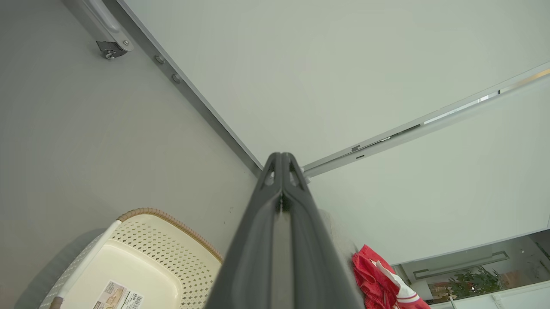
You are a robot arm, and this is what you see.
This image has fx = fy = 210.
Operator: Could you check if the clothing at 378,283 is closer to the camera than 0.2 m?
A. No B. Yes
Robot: A
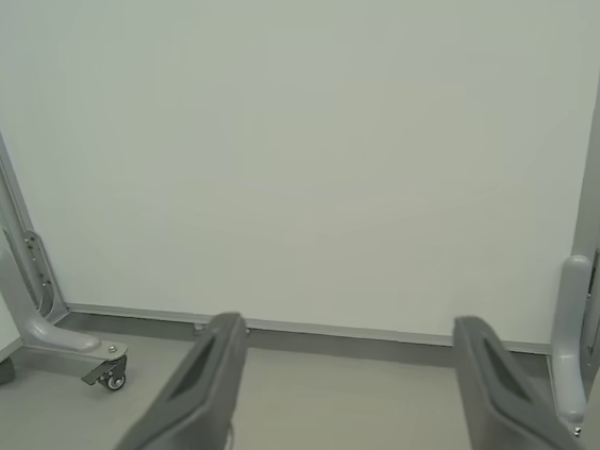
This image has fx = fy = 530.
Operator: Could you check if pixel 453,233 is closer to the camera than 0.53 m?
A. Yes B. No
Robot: B
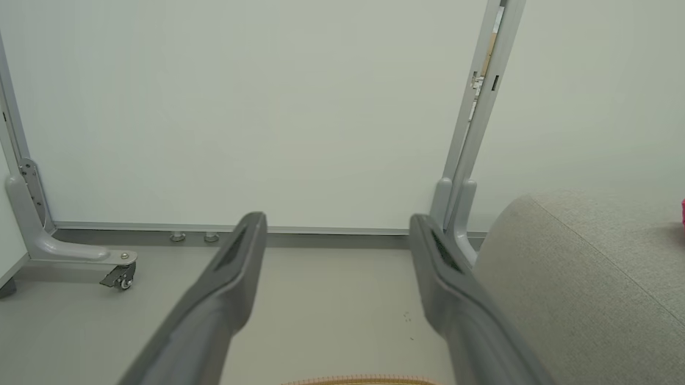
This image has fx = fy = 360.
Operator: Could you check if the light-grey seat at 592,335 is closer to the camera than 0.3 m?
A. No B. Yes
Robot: A
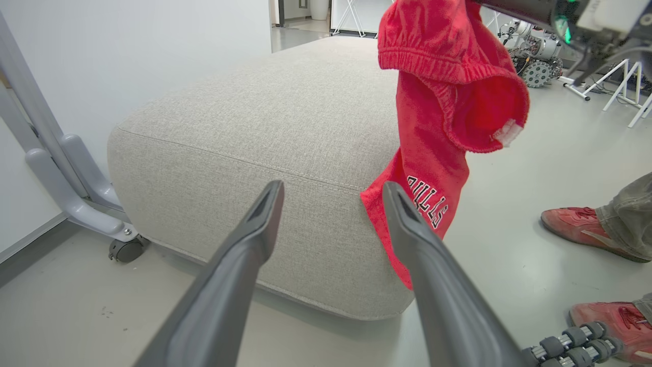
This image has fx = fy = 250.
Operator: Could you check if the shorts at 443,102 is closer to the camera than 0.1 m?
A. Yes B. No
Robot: B
